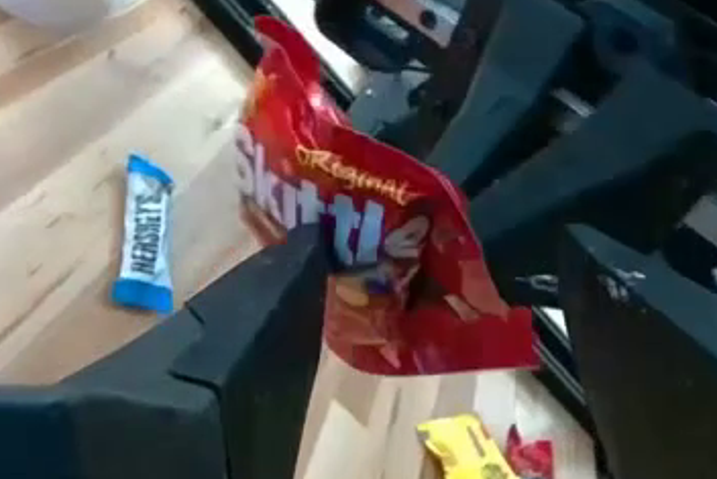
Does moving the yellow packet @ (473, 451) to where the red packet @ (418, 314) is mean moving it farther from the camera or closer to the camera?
closer

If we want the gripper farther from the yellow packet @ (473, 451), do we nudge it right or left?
left

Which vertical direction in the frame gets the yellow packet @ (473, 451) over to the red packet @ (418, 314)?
up

